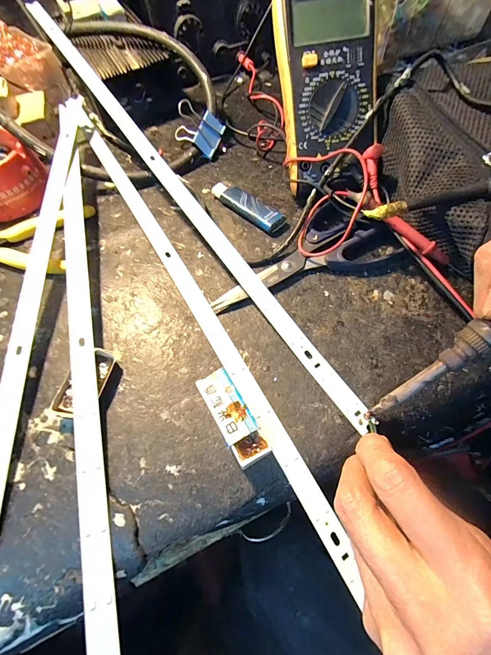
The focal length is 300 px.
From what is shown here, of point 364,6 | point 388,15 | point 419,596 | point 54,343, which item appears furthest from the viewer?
point 388,15

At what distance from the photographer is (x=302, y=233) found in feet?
0.870

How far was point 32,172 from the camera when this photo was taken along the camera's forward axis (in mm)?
308

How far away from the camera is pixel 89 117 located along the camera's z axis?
1.235 ft

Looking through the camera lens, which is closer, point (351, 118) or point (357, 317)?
point (357, 317)

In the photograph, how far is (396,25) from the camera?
0.298 m

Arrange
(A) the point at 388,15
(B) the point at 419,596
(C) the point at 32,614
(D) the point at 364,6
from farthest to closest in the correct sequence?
(A) the point at 388,15
(D) the point at 364,6
(C) the point at 32,614
(B) the point at 419,596

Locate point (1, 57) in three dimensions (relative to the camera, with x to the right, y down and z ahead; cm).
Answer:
(-28.2, -31.2, 35.2)

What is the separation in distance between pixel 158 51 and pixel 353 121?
246 millimetres

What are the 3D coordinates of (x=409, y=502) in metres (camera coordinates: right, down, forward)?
(0.072, 0.077, 0.133)

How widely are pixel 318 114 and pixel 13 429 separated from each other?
1.147 feet

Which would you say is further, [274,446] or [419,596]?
[274,446]

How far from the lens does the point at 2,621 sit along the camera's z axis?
15.8 cm

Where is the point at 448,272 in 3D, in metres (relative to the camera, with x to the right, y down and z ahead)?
(0.171, -0.046, 0.258)

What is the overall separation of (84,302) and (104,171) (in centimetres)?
16.5

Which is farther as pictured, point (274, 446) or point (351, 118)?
point (351, 118)

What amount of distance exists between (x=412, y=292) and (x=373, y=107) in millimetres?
168

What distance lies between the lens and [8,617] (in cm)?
15.9

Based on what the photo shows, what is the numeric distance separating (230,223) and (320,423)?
200 millimetres

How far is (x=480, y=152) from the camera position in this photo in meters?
0.233

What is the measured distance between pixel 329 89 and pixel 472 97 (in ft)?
0.400

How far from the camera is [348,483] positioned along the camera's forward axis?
160 millimetres

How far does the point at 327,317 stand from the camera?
242 mm
